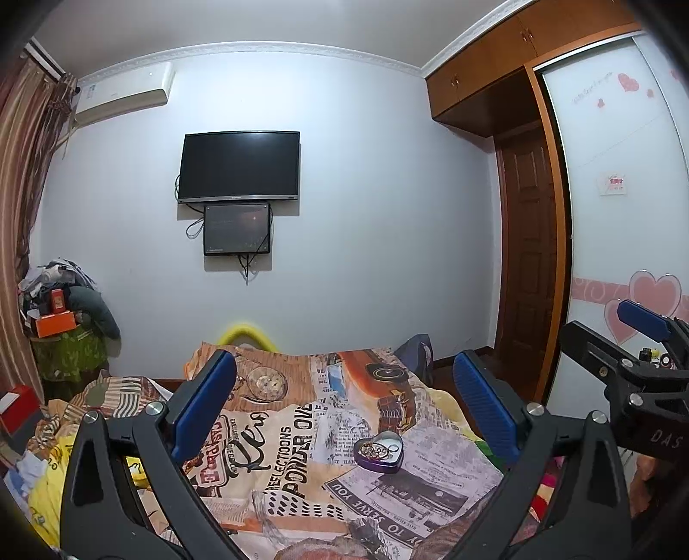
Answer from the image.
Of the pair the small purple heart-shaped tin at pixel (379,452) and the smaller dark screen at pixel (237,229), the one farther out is the smaller dark screen.
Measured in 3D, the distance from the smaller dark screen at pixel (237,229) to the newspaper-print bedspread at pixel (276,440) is 1.18 meters.
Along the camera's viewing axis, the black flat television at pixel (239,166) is 1.34 meters out.
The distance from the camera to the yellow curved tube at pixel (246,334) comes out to 1.48 meters.
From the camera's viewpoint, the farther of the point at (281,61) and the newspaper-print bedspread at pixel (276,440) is the point at (281,61).
